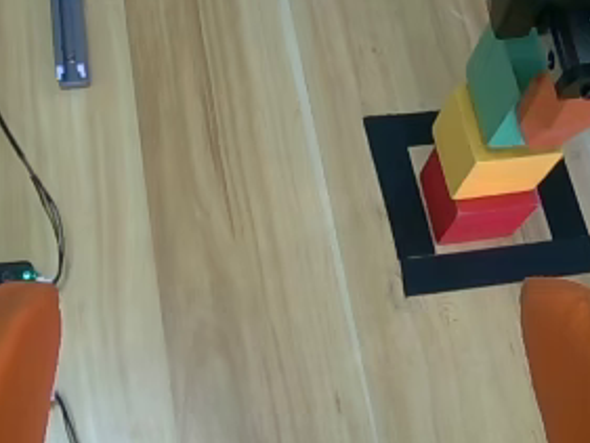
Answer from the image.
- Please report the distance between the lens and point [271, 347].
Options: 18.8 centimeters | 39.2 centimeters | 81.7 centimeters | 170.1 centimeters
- 39.2 centimeters
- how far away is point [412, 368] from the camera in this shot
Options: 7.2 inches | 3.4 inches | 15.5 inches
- 15.5 inches
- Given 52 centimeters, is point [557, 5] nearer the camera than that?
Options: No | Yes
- Yes
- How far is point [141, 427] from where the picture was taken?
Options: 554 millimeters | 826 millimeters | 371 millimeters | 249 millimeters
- 371 millimeters
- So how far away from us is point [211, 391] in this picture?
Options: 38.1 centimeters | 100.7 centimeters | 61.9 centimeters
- 38.1 centimeters
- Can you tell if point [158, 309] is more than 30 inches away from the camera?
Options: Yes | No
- No
